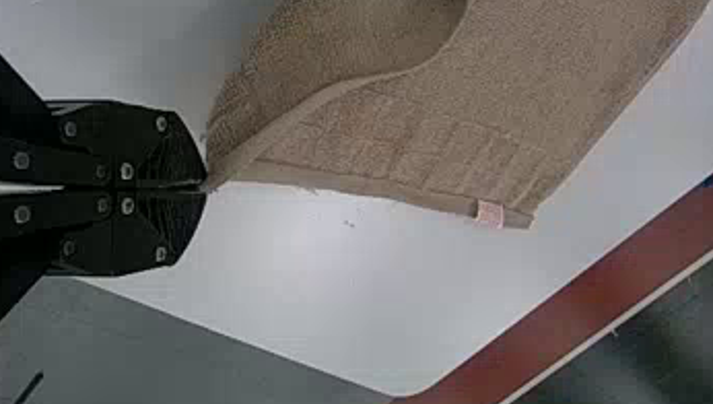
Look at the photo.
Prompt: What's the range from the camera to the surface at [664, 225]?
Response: About 2169 mm.

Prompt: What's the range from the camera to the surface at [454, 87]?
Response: About 276 mm.

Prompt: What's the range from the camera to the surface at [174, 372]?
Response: About 1555 mm.

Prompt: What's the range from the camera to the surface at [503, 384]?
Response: About 2658 mm.

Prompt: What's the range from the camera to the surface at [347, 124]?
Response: About 268 mm.

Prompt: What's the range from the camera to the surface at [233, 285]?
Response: About 325 mm.

